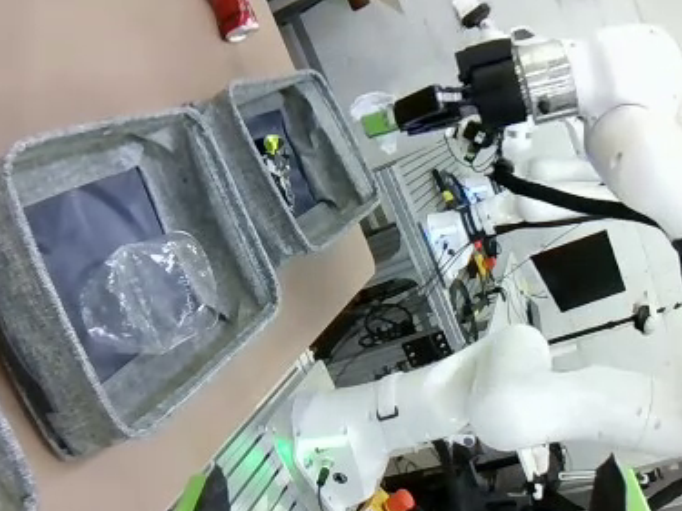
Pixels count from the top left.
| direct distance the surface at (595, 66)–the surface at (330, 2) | 122.0 inches. |
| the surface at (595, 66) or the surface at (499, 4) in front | The surface at (595, 66). |
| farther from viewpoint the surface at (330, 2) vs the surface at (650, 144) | The surface at (330, 2). |
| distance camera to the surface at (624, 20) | 119.0 inches. |
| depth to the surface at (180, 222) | 26.0 inches. |
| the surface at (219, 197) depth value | 25.6 inches. |
